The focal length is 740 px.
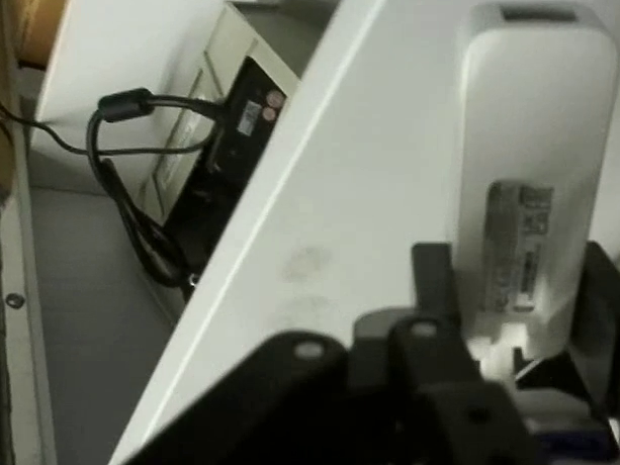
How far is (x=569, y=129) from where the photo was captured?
13.5 cm

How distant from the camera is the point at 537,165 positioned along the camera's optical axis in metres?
0.138

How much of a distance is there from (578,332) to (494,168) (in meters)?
0.041

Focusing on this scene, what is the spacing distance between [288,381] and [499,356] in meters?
0.065

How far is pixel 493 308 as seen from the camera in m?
0.152

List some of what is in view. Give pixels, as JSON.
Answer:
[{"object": "white cable", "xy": [535, 121]}]

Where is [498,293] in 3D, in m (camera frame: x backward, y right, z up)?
(-0.151, 0.039, -0.013)

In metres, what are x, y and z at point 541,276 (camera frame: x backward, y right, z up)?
(-0.148, 0.048, -0.009)

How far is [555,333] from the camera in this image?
0.502 ft

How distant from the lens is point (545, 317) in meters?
0.152

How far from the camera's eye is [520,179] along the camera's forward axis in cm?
14.0

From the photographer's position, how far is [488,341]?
15.6cm

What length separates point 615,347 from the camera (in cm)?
13.0
